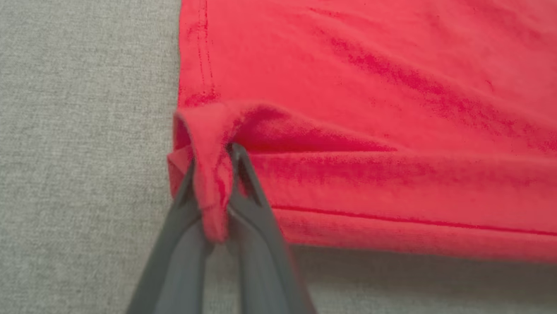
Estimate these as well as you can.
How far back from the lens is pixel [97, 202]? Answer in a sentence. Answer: As far as I can tell, pixel [97, 202] is 13 cm from the camera.
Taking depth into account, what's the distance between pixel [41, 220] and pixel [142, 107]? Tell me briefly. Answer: The distance of pixel [41, 220] from pixel [142, 107] is about 7 cm.
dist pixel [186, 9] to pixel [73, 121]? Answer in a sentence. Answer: Measured in 3D, the distance from pixel [186, 9] to pixel [73, 121] is 11 cm.
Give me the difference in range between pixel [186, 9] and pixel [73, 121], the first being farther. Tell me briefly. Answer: The extra depth of pixel [186, 9] over pixel [73, 121] is 6 cm.
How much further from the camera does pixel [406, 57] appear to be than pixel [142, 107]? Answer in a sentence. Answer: Along the optical axis, pixel [406, 57] lies beyond pixel [142, 107] by 7 cm.
